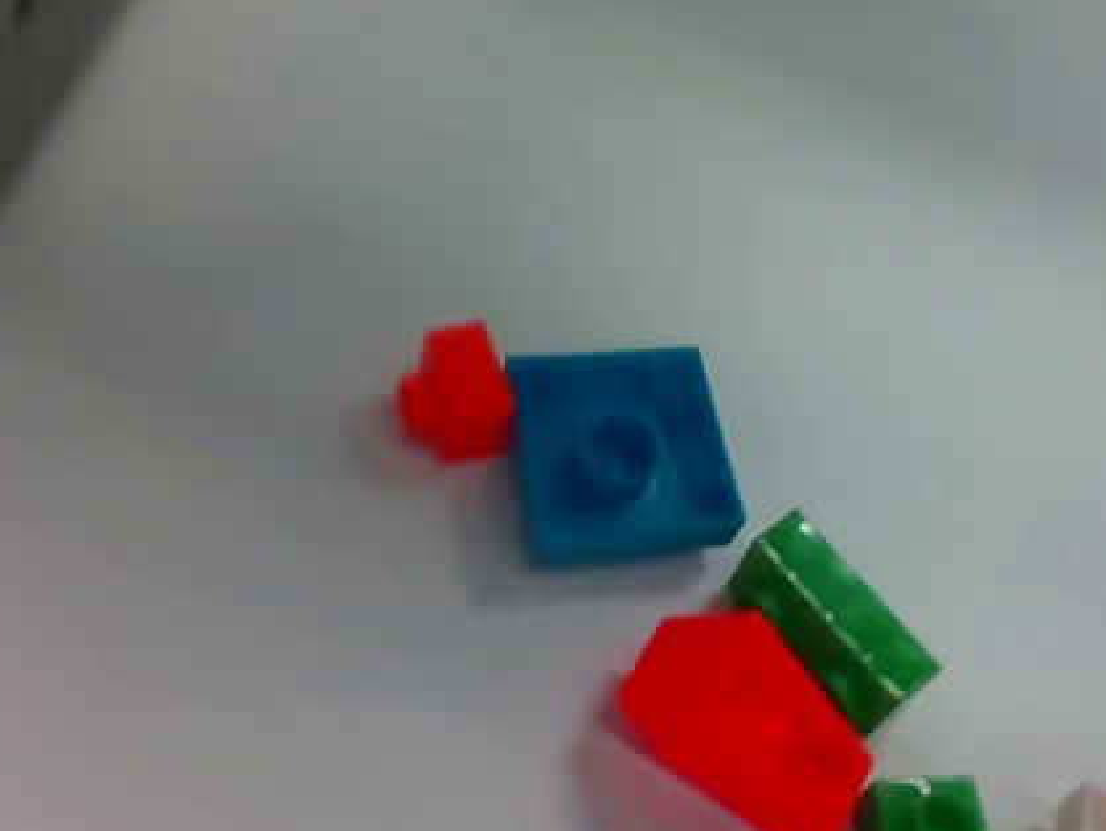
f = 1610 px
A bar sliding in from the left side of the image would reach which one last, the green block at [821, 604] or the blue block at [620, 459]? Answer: the green block
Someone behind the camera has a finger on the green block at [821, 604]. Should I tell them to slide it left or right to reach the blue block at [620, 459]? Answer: left
